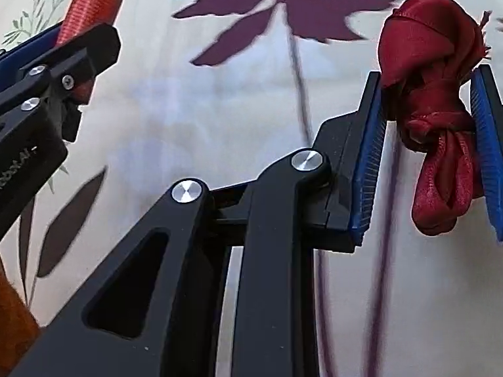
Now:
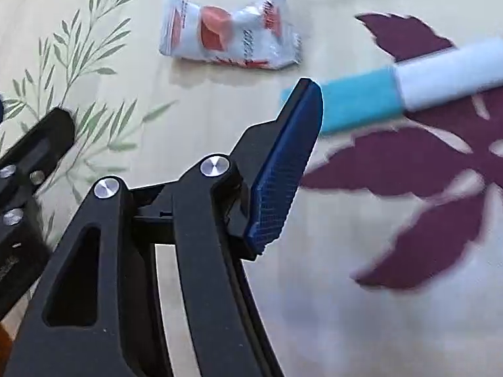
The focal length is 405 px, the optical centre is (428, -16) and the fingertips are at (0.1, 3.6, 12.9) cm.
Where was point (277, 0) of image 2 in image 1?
out of view
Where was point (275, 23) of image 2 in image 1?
out of view
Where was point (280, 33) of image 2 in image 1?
out of view
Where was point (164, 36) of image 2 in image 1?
out of view
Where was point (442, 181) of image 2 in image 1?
[252, 4]
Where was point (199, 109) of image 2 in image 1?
out of view
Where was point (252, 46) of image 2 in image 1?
out of view
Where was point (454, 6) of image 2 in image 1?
out of view
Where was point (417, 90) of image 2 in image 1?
out of view
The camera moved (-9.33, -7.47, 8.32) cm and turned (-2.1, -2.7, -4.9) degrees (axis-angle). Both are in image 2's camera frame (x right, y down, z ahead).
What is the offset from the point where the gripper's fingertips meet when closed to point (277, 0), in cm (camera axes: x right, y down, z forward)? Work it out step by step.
Match in image 1: out of view, so can't triangulate
Estimated depth ≈ 16.9 cm
Right of the camera ≈ -6.6 cm
Down from the camera ≈ 0.7 cm
From the fingertips = (right, down, depth) - fingertips = (-6.6, 0.7, 16.9) - (0.1, 3.6, 12.9) = (-6.7, -2.9, 4.0) cm
Is that point where the fingertips would close? no
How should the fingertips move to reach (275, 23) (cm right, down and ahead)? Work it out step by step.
Match in image 1: out of view, so can't triangulate
Estimated depth ≈ 16.4 cm
Right of the camera ≈ -6.5 cm
Down from the camera ≈ 1.7 cm
From the fingertips = (right, down, depth) - fingertips = (-6.5, 1.7, 16.4) - (0.1, 3.6, 12.9) = (-6.6, -1.9, 3.5) cm
Is that point where the fingertips would close? no
